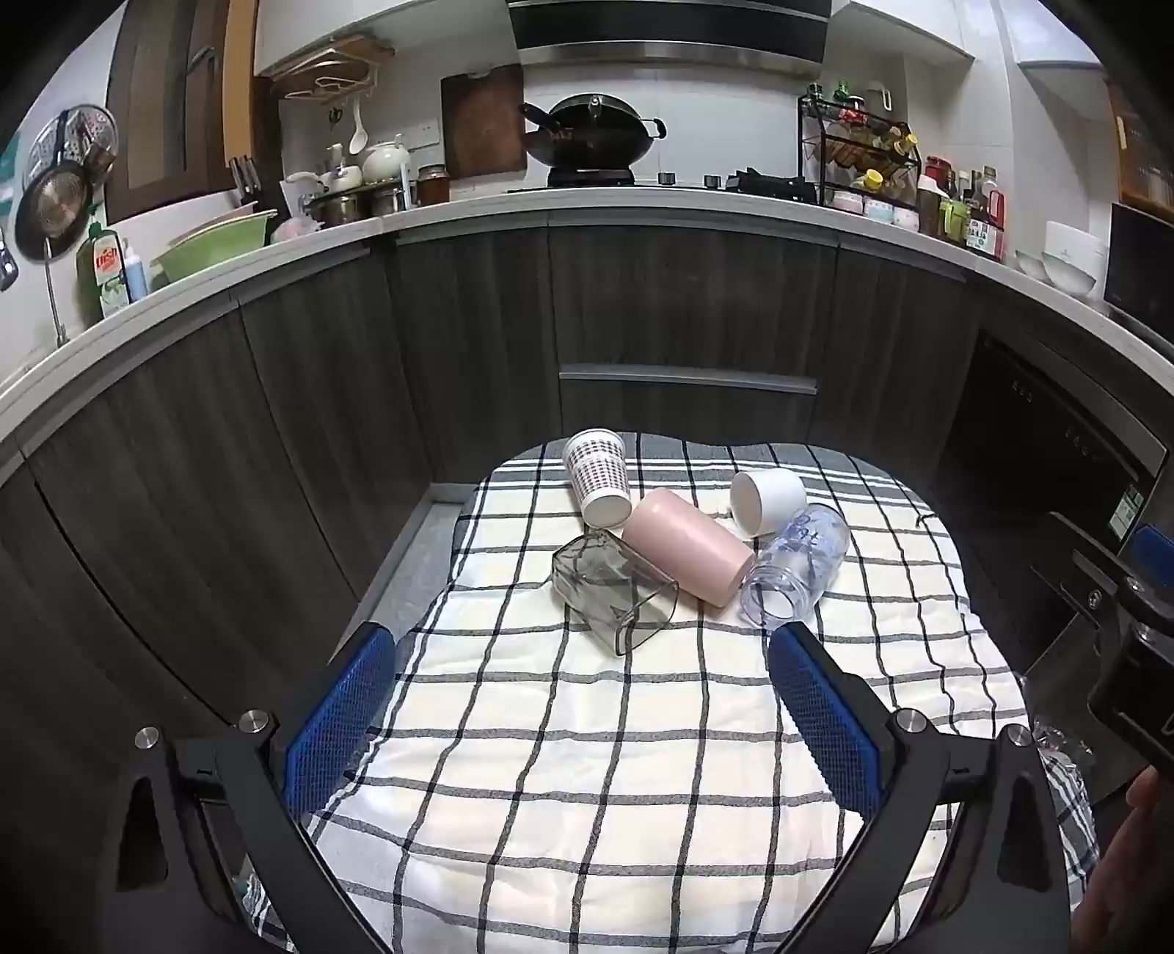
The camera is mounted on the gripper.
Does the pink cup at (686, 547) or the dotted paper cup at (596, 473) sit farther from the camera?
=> the dotted paper cup
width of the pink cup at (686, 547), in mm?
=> roughly 65 mm
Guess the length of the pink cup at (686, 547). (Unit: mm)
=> roughly 115 mm
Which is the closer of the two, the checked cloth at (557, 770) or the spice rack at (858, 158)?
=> the checked cloth
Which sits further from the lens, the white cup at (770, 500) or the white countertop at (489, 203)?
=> the white countertop
